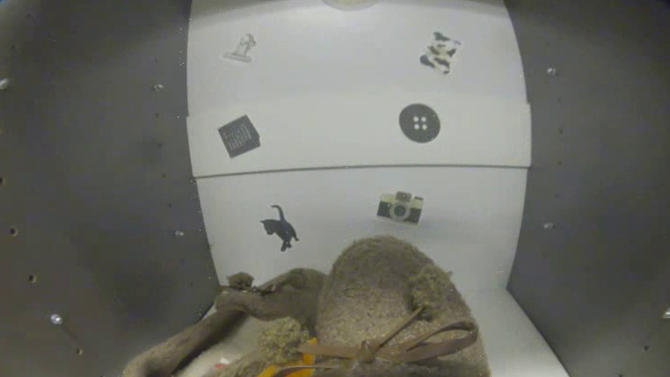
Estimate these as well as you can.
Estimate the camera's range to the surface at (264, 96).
Its depth is about 26.4 centimetres.
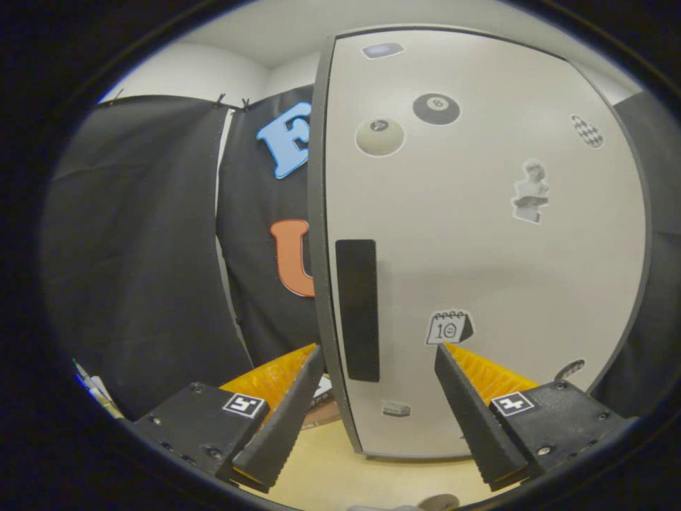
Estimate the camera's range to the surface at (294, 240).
Its depth is about 80.8 centimetres.
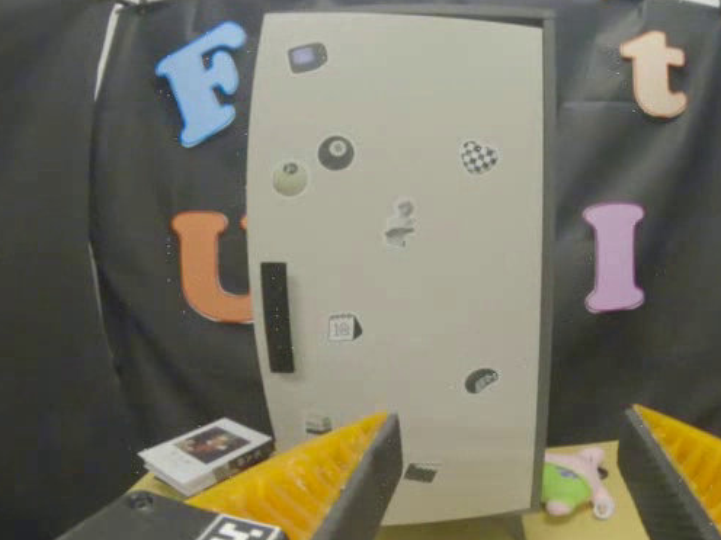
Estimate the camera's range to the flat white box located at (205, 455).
Its depth is about 82.9 centimetres.
